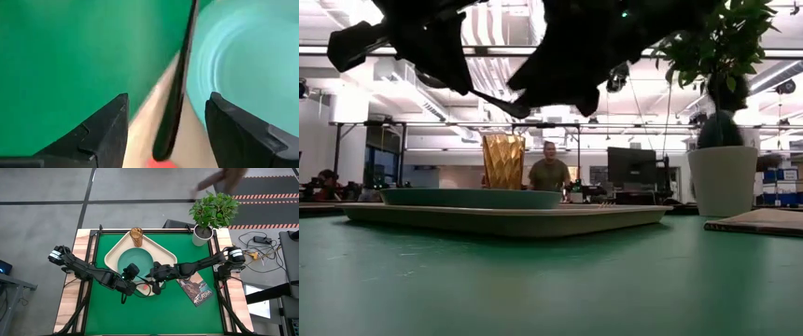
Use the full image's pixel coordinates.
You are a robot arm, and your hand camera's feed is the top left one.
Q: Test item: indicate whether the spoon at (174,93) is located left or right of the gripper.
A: That's right.
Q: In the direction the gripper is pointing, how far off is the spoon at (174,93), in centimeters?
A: Approximately 12.2 cm.
